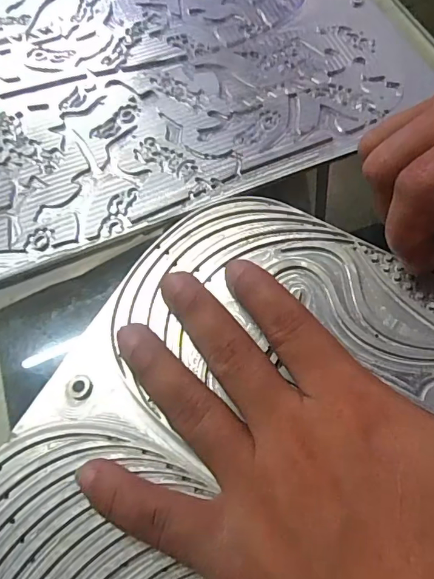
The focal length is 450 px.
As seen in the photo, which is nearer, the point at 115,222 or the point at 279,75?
the point at 115,222

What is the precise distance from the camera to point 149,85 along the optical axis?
0.808ft

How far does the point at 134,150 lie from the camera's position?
228 mm

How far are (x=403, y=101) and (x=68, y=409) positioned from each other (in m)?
0.210

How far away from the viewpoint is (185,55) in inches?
9.99

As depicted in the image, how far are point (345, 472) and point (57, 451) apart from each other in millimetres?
104

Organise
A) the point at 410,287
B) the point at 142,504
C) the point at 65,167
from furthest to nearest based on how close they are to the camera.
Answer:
the point at 65,167
the point at 410,287
the point at 142,504

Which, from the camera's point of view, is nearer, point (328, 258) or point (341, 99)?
point (328, 258)

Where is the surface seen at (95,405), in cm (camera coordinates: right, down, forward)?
(-4.2, 4.2, 17.4)

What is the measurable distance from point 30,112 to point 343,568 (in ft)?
0.828

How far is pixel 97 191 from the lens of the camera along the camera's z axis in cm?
21.9

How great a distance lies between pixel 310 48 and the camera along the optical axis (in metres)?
0.243

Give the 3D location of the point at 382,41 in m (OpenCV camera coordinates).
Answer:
(0.096, -0.142, 0.239)

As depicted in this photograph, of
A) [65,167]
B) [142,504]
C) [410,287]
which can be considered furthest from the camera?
[65,167]

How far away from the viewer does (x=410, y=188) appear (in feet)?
0.470

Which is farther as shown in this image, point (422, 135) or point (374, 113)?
point (374, 113)

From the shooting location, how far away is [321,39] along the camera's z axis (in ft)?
0.806

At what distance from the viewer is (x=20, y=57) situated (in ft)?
0.900

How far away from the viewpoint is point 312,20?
25.4 cm

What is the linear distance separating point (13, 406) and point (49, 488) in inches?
1.43

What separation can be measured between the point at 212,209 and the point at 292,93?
8.3 cm

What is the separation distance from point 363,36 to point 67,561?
0.917 ft

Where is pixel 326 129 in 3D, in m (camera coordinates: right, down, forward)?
(0.057, -0.081, 0.216)
